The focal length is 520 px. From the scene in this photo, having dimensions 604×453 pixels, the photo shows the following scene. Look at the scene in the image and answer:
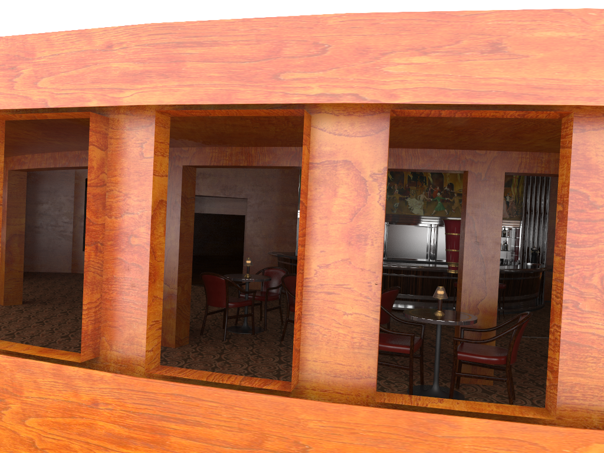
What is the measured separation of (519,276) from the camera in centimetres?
1233

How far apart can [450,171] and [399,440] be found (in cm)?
329

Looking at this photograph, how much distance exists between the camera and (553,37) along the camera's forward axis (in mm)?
2371

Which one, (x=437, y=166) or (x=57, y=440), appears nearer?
(x=57, y=440)

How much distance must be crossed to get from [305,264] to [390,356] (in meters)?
3.53

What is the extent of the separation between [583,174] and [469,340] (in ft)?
6.93

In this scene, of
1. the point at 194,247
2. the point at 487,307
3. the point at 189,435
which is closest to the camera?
the point at 189,435

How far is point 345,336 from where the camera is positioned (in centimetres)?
277

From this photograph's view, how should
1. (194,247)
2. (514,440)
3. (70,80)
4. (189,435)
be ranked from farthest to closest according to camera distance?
(194,247), (70,80), (189,435), (514,440)

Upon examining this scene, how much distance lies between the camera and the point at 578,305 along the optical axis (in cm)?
258

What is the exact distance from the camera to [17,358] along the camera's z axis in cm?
309

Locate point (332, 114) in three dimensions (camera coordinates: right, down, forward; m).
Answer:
(0.16, -0.63, 2.77)

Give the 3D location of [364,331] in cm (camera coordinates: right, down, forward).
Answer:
(33, 51, 275)

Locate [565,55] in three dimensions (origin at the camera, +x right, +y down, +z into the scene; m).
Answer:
(1.19, -0.81, 2.36)

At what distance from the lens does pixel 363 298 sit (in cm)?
275

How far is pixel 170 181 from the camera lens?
5.90 m

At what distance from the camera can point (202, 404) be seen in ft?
8.96

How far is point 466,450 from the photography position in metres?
2.46

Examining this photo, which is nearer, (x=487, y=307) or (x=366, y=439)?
(x=366, y=439)

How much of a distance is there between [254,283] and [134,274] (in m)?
11.1

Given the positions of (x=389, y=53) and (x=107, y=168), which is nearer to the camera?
(x=389, y=53)

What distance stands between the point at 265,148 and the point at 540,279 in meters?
10.6

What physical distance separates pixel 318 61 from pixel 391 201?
12.2 m
